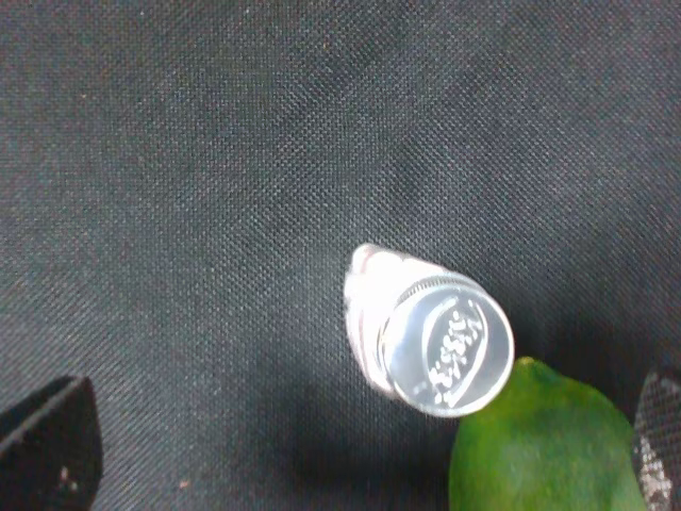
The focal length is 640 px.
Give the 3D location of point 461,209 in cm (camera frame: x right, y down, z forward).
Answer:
(3.9, -1.7, 21.9)

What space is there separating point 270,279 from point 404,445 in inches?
2.82

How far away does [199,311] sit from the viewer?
0.21m

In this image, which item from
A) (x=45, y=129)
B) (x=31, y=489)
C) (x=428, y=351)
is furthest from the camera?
(x=45, y=129)

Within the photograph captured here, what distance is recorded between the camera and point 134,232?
206 mm

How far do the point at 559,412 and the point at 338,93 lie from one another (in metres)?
0.12

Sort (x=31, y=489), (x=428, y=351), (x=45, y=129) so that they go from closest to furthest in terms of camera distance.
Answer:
1. (x=31, y=489)
2. (x=428, y=351)
3. (x=45, y=129)

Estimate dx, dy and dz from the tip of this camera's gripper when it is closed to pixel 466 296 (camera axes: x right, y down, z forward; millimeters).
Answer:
(20, -23, 4)

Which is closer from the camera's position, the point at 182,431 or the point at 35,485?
the point at 35,485

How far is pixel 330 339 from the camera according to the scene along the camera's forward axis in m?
0.21

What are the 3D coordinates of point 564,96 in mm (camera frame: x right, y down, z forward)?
(74, -55, 222)

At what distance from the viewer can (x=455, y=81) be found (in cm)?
21.7

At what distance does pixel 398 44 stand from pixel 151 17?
79mm

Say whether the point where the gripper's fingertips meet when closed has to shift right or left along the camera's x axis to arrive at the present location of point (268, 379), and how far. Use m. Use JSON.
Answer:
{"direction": "left", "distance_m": 0.029}

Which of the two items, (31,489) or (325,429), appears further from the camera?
(325,429)

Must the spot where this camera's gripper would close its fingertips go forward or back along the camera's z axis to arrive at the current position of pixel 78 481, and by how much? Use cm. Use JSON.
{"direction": "back", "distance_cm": 3.8}

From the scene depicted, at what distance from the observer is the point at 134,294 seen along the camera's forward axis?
0.21 m

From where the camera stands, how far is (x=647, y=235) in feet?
0.74

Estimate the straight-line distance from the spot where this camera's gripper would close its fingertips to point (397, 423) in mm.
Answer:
99

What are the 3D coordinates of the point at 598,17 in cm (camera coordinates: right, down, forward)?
(8.6, -8.2, 22.2)

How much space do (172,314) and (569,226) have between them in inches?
5.39

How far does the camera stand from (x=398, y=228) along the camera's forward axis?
0.712 ft

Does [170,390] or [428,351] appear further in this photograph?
[170,390]

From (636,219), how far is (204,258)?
0.15 metres

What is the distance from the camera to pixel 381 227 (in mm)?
216

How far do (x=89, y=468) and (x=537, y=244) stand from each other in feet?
0.56

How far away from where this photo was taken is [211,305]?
210 mm
